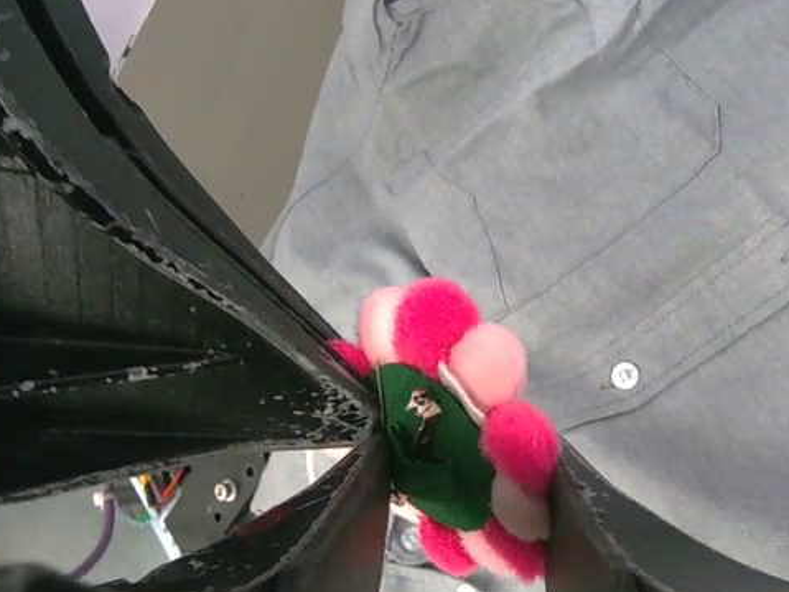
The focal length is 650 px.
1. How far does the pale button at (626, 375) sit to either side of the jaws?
6.8 cm right or so.
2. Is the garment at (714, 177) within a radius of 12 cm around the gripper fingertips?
no
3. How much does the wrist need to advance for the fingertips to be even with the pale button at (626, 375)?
Roughly 9.1 cm ahead of the tips.
